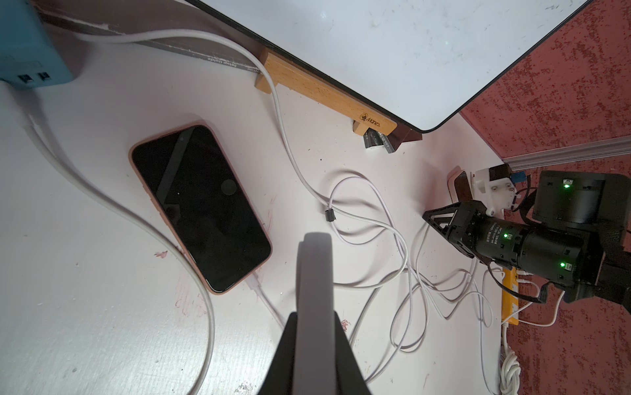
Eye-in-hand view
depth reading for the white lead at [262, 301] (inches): 9.6
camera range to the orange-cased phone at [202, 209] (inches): 8.4
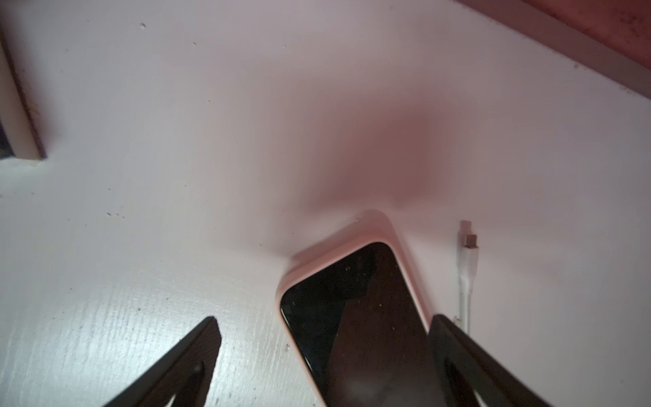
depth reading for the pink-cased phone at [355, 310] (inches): 5.4
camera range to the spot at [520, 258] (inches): 6.3
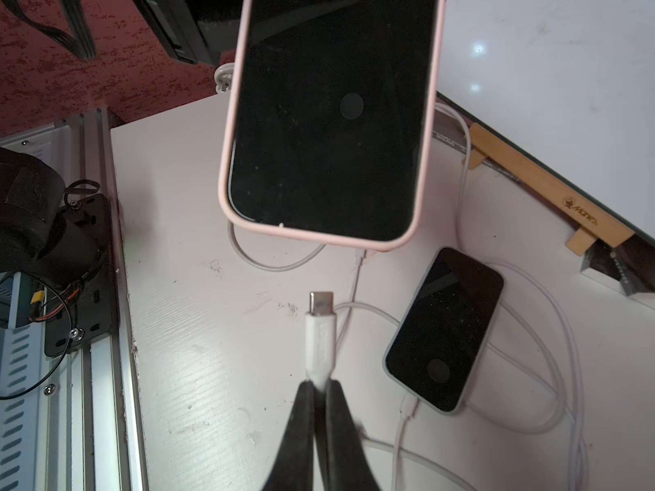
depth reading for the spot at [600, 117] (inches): 11.5
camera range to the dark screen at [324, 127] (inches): 3.7
